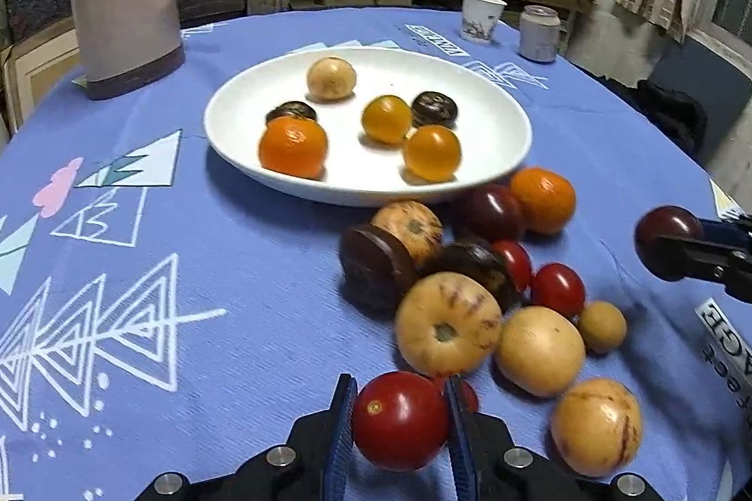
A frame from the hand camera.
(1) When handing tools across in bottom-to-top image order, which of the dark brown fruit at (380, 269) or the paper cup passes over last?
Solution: The paper cup
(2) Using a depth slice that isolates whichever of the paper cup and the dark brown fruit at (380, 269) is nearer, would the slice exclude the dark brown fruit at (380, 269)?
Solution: No
